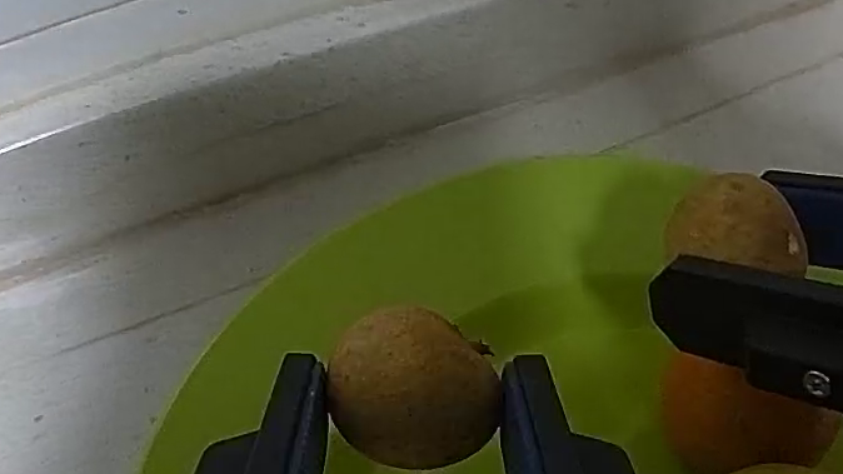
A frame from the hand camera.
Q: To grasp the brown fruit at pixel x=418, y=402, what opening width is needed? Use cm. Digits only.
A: 2.7
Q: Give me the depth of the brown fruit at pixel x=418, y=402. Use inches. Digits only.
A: 4.3
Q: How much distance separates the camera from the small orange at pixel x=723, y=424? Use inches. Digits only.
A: 5.5
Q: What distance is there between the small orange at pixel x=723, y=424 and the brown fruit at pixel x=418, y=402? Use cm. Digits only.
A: 7.1
